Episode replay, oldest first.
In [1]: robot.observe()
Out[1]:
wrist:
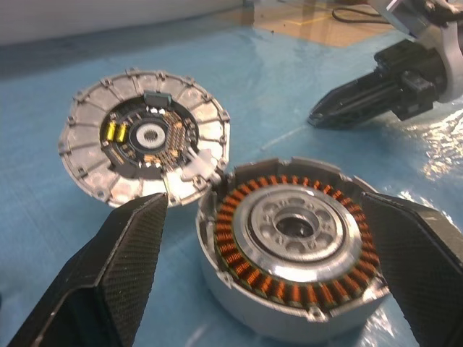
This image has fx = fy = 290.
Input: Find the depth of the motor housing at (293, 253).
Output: Approximately 4.8 inches
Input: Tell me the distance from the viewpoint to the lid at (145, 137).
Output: Approximately 6.4 inches
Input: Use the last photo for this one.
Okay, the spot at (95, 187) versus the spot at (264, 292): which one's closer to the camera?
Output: The spot at (264, 292)
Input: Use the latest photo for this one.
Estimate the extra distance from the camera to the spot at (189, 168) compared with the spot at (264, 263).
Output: Approximately 1.3 inches
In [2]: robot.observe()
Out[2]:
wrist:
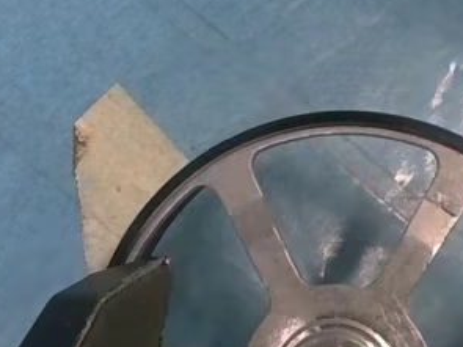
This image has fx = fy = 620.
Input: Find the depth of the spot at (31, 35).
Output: Approximately 5.4 inches
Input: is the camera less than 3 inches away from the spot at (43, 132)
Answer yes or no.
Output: No
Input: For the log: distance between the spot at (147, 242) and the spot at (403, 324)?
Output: Approximately 1.8 inches
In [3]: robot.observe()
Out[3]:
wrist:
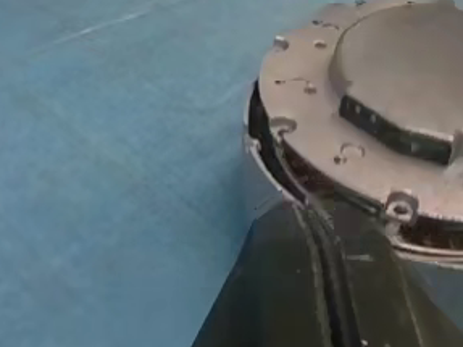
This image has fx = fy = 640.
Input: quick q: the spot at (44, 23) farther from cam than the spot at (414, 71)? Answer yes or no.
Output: Yes
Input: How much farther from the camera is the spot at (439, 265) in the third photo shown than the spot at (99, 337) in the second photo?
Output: 2.1 inches
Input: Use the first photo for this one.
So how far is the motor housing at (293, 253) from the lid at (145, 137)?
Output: Approximately 4.0 inches
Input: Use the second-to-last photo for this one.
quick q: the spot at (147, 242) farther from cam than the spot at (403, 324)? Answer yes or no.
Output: Yes
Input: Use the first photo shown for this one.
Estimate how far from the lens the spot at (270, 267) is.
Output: Approximately 4.6 inches
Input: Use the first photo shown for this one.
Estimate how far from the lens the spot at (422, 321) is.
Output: Approximately 2.7 inches
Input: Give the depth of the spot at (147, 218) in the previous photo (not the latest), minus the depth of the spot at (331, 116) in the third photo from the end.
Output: -5.9 inches
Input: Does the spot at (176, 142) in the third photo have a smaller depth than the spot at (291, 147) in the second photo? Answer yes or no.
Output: No
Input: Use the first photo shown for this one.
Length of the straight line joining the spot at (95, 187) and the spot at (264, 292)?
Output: Approximately 3.7 inches
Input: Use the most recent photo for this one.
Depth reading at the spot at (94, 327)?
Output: Approximately 6.1 inches
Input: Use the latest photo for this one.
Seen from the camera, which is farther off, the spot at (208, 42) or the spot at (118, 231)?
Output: The spot at (208, 42)
